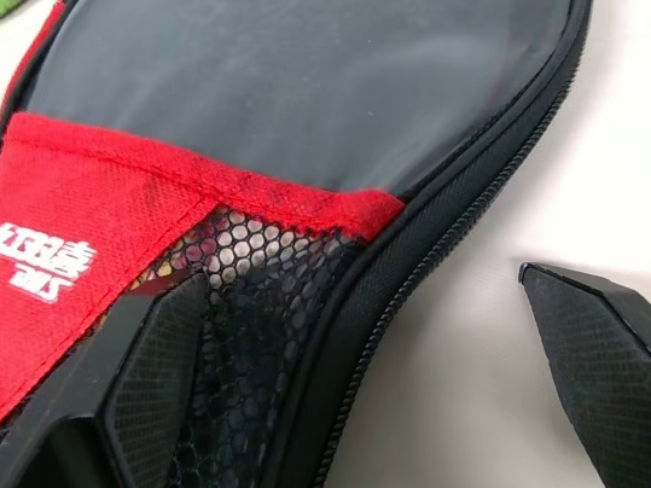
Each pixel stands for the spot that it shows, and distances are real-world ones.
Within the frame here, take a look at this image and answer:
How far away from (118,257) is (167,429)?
0.05 m

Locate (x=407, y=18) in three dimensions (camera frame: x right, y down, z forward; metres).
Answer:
(0.022, -0.060, 0.126)

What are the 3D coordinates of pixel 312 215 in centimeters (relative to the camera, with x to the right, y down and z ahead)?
(-0.3, -0.6, 10.1)

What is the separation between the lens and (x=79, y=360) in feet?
0.21

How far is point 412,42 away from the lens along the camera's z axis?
0.12 metres

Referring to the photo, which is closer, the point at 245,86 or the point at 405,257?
the point at 405,257

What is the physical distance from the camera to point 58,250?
118 mm

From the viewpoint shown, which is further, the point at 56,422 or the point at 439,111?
the point at 439,111

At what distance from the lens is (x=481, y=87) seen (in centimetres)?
10.7

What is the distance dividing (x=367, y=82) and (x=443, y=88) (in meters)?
0.02

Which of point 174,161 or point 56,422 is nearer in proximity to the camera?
point 56,422

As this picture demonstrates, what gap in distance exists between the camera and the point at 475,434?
3.73 inches

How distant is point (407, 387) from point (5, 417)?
86 mm

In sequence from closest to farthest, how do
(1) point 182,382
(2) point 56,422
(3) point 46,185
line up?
(2) point 56,422
(1) point 182,382
(3) point 46,185

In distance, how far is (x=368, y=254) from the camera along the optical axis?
91mm

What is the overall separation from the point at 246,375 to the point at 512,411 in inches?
2.09

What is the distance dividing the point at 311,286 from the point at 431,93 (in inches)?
2.15

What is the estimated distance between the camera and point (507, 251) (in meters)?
0.11

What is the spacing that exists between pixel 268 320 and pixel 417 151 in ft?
0.15

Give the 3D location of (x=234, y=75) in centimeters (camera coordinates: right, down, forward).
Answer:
(-2.6, -4.9, 13.6)

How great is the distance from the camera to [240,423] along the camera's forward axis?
8.7cm

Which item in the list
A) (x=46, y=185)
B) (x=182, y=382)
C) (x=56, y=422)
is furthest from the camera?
(x=46, y=185)

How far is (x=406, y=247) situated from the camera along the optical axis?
0.303ft
